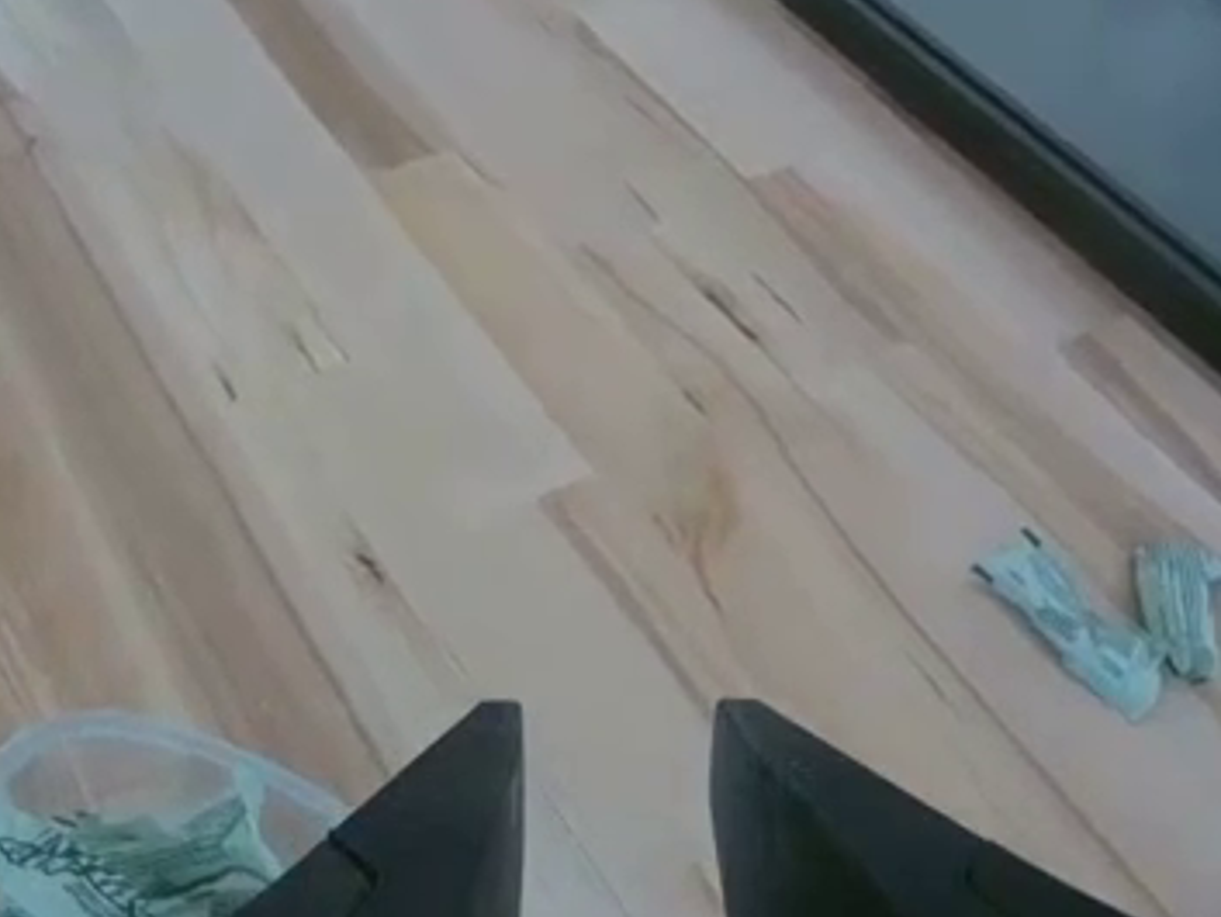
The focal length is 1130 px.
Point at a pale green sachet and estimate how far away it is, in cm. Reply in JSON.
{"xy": [1112, 659], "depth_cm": 31.2}
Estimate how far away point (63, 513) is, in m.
0.302
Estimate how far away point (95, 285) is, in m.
0.352
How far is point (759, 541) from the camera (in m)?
0.327
